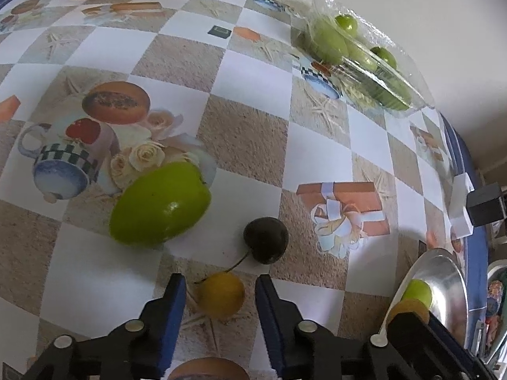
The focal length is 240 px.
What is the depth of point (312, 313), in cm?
14.7
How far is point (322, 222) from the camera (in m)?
0.164
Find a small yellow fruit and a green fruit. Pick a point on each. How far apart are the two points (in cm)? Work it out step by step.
Small yellow fruit: at (221, 292), depth ≈ 11.7 cm
Green fruit: at (169, 199), depth ≈ 11.1 cm
Offset in the image plane ≈ 5.2 cm
Depth offset = 11.7 - 11.1 = 0.6 cm
Straight-line distance = sqrt(offset in the image plane^2 + depth offset^2) = sqrt(5.2^2 + 0.6^2) = 5.2 cm
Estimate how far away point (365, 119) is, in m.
0.210
